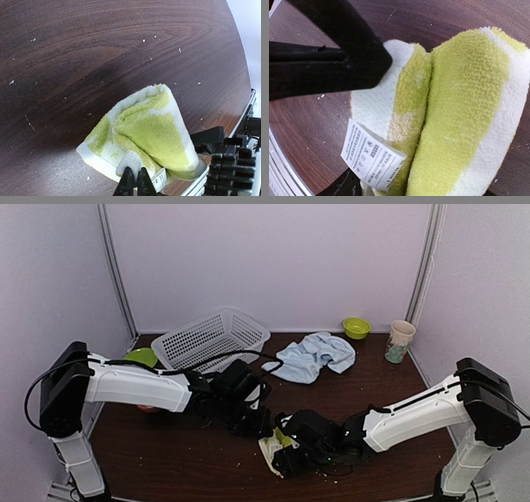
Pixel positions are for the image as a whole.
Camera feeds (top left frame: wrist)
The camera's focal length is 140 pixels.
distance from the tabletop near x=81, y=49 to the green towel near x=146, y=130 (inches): 4.1
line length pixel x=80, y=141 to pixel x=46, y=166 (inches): 1.9
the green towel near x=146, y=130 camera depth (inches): 4.0
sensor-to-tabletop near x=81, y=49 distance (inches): 5.1
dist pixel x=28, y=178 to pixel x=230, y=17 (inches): 24.4
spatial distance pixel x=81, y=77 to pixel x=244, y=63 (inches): 20.0
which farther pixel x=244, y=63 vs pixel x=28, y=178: pixel x=244, y=63
